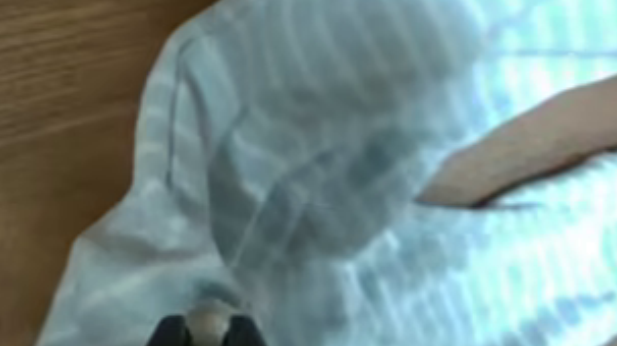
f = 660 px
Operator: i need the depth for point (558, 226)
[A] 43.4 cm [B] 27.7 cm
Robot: B
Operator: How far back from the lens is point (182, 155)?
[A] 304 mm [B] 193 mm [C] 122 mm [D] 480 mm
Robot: B
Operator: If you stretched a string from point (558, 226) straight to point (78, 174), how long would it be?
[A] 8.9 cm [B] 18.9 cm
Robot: B
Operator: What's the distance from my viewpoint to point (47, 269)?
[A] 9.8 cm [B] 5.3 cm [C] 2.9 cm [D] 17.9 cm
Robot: D
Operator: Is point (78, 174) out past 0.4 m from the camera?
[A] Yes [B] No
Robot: B
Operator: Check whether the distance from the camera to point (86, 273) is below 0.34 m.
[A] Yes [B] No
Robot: A
